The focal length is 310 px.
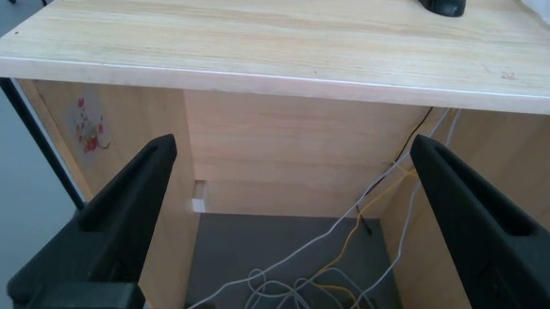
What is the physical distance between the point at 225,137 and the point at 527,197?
73.1 cm

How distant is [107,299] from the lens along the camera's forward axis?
0.063 meters

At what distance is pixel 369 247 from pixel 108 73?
3.626 ft

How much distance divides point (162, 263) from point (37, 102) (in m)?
0.516

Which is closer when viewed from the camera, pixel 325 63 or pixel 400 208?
pixel 325 63

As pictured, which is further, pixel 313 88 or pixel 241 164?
pixel 241 164

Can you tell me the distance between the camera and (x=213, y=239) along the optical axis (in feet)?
3.657

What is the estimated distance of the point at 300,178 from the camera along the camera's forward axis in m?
1.066

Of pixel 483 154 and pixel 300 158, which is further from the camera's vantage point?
pixel 300 158

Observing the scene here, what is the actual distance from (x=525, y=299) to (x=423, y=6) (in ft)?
1.401

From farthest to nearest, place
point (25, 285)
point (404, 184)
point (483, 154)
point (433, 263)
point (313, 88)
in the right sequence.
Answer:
point (404, 184) > point (433, 263) > point (483, 154) > point (313, 88) > point (25, 285)

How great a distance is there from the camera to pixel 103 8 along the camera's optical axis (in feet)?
1.084

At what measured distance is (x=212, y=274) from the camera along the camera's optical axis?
3.427 feet

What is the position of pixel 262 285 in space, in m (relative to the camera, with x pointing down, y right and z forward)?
(0.446, -0.046, 1.038)

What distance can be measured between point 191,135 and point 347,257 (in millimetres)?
707

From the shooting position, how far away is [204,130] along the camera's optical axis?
0.892 m

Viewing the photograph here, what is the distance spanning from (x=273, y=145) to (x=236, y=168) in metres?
0.156

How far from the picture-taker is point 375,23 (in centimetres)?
36.3

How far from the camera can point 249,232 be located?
1146mm

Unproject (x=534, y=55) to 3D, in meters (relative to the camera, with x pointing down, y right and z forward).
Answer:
(-0.111, 0.288, 0.347)

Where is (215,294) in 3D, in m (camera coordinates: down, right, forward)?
(0.462, -0.200, 1.007)

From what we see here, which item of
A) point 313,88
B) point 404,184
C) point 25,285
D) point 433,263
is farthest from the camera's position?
point 404,184

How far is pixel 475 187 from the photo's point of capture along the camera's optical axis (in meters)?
0.102
